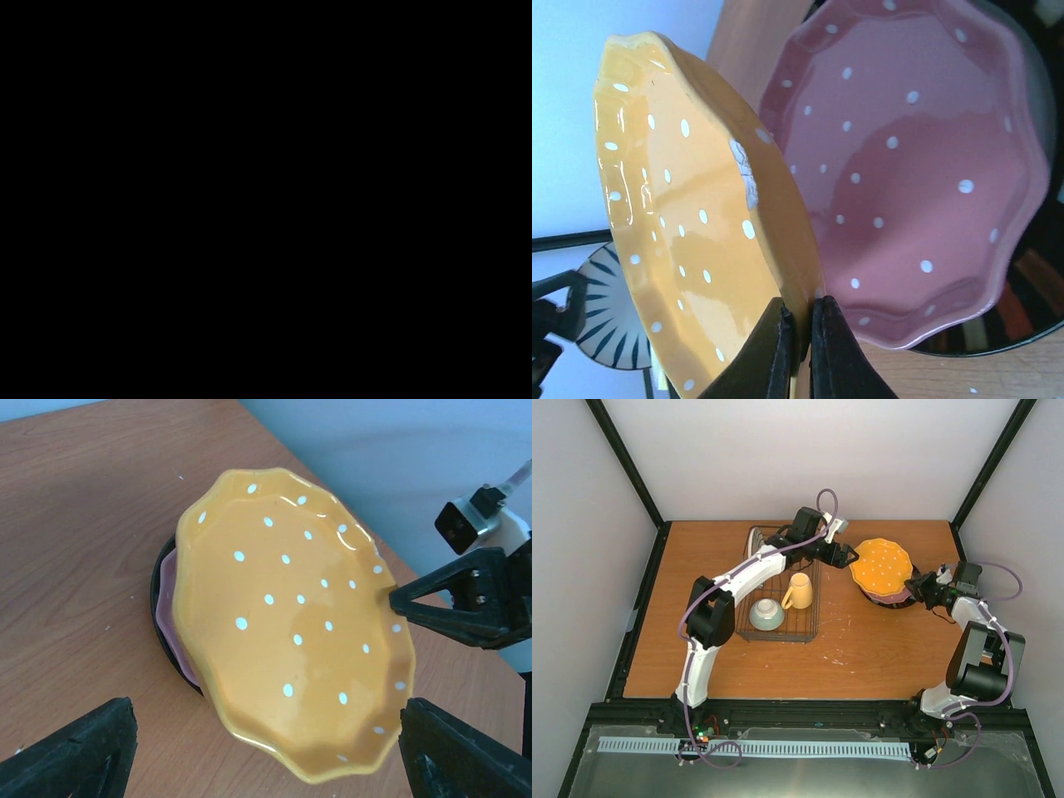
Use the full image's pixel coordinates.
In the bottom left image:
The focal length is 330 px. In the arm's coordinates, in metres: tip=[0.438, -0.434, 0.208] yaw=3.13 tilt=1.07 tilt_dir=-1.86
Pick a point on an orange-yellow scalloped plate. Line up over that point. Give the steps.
Orange-yellow scalloped plate: pixel (291, 623)
Where the gripper would land: (152, 770)
Gap right in the picture ≈ 0.052 m
Gap up in the picture ≈ 0.078 m
Picture right, in the arm's axes = (cos(yaw), sin(yaw)) = (cos(3.13), sin(3.13)) = (-1.000, 0.012)
Picture up, in the arm's axes = (-sin(yaw), cos(yaw)) = (-0.012, -1.000)
Move = gap right · picture right + gap up · picture up = 0.052 · (-1.000, 0.012) + 0.078 · (-0.012, -1.000) = (-0.053, -0.077) m
Goal = tip + move = (0.438, -0.434) + (-0.053, -0.077) = (0.385, -0.511) m
Length of the move = √((-0.053)² + (-0.077)²) = 0.093 m
Already lined up (within 0.02 m)? 0.093 ≥ 0.02, so no
